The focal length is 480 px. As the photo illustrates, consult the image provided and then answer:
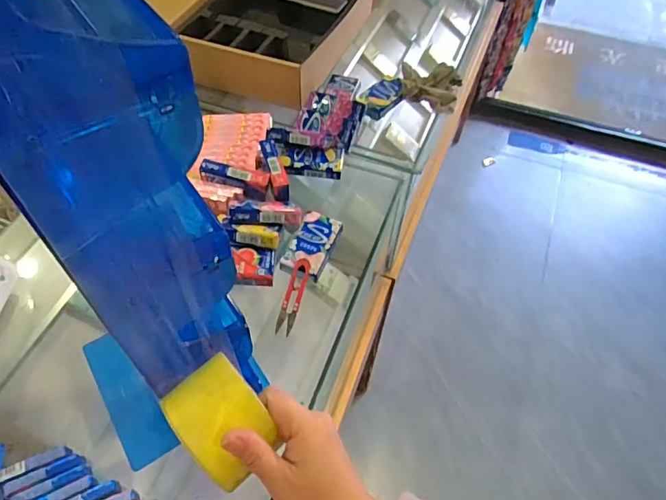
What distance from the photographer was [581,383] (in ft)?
4.662

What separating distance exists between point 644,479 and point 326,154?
1200 millimetres

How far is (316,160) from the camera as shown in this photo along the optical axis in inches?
27.33

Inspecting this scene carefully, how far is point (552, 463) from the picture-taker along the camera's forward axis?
1.280 m

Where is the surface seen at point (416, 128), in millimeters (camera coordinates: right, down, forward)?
(186, -274, 1104)

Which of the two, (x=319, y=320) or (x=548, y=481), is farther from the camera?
(x=548, y=481)

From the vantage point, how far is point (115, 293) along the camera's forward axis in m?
0.279

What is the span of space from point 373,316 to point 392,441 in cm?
54.4

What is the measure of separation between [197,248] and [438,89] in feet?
2.015

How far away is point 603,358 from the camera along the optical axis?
1455 millimetres

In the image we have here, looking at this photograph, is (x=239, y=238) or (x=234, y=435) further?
(x=239, y=238)

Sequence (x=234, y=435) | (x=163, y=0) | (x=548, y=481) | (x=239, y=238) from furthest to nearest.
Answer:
(x=548, y=481)
(x=163, y=0)
(x=239, y=238)
(x=234, y=435)

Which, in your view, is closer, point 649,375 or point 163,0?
point 163,0

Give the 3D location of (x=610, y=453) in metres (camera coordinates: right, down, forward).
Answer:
(0.720, 0.529, 1.295)

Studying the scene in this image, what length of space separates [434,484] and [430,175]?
0.785 m

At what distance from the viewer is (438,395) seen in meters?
1.351

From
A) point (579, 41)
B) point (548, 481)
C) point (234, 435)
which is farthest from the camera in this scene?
point (579, 41)

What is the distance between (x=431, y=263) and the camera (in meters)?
1.626

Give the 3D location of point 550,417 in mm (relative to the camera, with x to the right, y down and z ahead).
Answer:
(587, 452, 1339)

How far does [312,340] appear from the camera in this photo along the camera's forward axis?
2.794ft

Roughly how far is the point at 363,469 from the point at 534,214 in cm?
108.4

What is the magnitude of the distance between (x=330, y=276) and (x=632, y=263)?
122.0cm

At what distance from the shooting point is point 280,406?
1.150 ft
